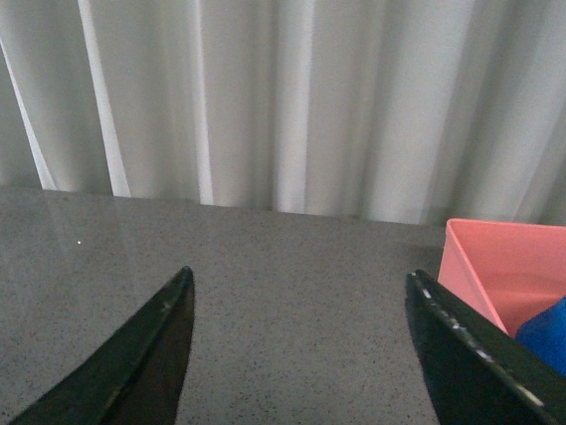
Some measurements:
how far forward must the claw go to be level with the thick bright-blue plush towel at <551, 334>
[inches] Looks like 6.7 inches.
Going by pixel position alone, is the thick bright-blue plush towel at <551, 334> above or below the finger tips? The thick bright-blue plush towel at <551, 334> appears below the finger tips in the photo.
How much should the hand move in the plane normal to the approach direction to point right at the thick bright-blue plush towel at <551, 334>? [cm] It's 25.8 centimetres right and 22.5 centimetres down.
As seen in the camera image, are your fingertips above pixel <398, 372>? Yes.
